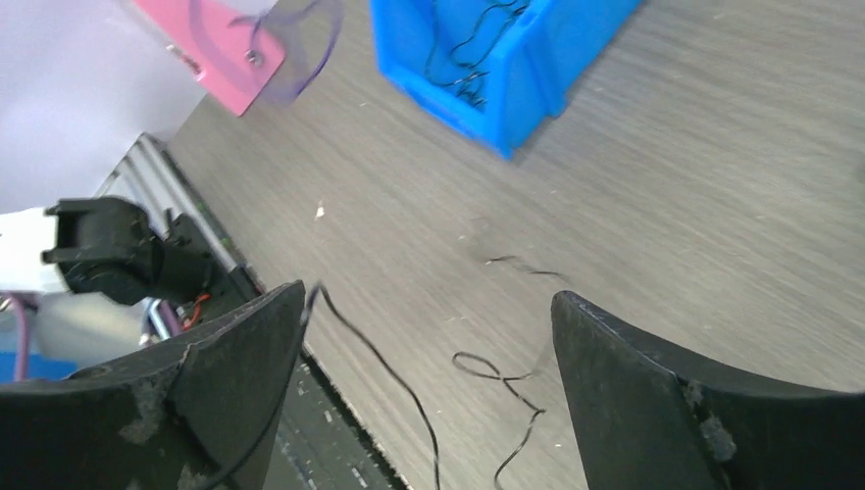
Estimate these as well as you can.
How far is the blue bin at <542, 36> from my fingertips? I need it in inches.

roughly 9 inches

